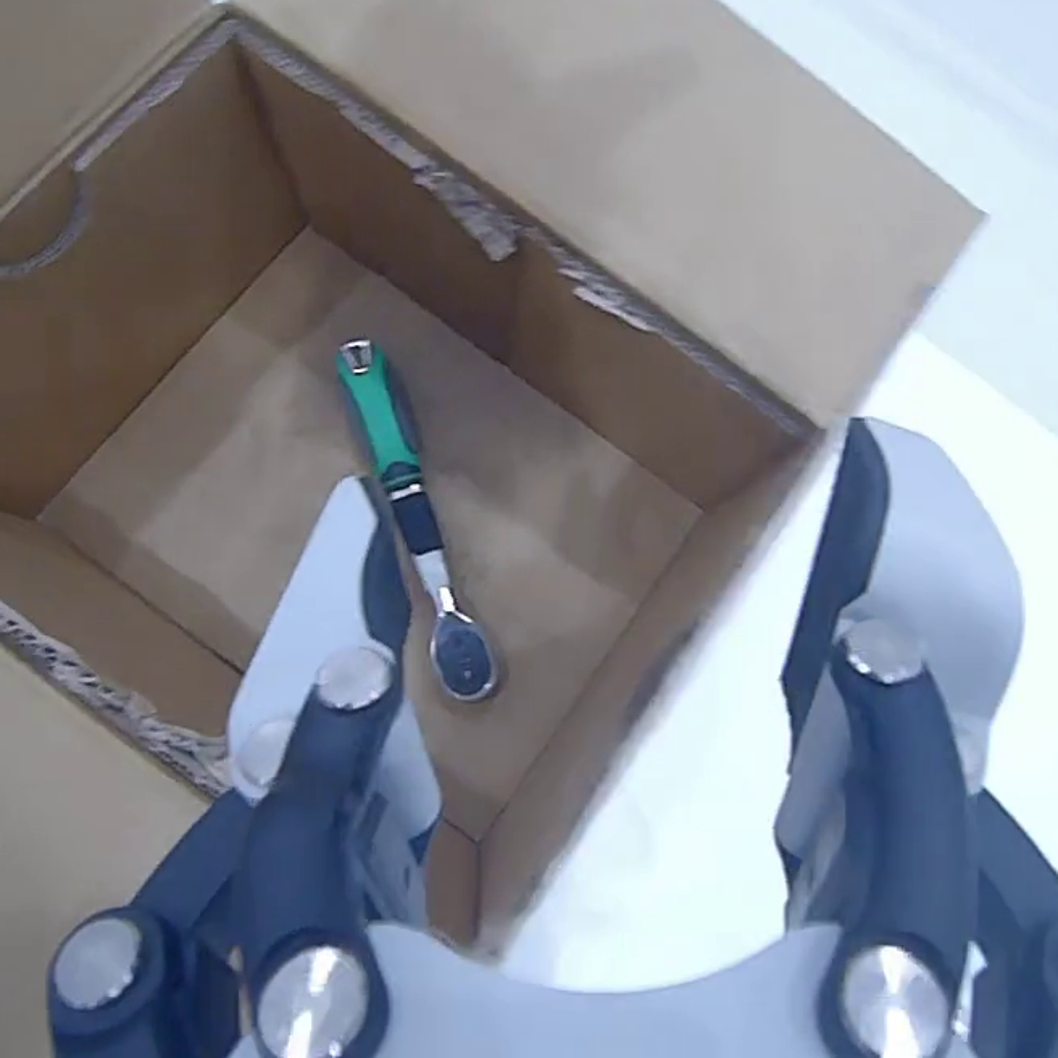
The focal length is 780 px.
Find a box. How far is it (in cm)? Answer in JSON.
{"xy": [29, 237], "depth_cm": 28.4}
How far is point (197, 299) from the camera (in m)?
0.396
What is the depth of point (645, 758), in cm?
42.6
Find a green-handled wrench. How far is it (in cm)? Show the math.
Location: (460, 652)
Endpoints: (353, 341), (478, 701)
Span in pixels = sqrt((478 - 353)**2 + (701 - 341)**2) = 381 px
True span ~ 19.8 cm
Depth = focal length * true span / span in pixels = 780 * 19.8 / 381 = 40.5 cm
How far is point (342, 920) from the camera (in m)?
0.062
